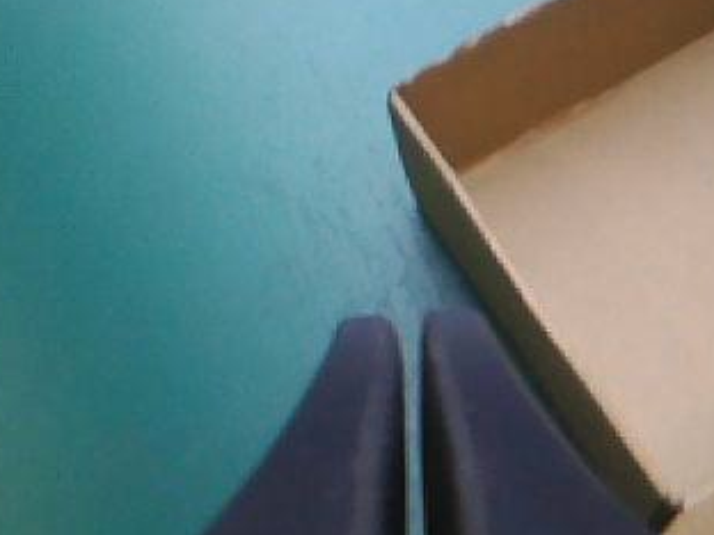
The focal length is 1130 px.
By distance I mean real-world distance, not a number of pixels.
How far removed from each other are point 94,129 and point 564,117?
0.794 feet

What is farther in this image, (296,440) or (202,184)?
(202,184)

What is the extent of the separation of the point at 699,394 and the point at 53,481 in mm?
282

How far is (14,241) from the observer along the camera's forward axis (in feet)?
1.88

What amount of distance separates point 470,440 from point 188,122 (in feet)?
1.67

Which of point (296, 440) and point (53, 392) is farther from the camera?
point (53, 392)

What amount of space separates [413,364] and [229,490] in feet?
0.32

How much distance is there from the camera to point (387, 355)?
0.351ft

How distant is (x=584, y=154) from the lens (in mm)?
539

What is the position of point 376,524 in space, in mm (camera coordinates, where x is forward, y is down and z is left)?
(83, 18, -1)

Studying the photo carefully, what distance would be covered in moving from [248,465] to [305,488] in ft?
1.42

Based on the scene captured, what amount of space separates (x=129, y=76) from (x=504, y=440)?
0.54 meters

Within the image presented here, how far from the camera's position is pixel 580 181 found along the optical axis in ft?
1.75

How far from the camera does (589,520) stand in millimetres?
81

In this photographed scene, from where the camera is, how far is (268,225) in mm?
552

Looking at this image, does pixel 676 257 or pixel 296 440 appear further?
pixel 676 257

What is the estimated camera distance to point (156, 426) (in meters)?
0.52

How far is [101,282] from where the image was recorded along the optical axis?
55.6 cm

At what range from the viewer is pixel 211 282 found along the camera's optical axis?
54.6 cm

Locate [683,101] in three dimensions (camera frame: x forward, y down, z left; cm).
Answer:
(54.0, -8.0, -15.8)

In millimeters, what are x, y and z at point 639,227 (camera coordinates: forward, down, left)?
(521, -18, -130)
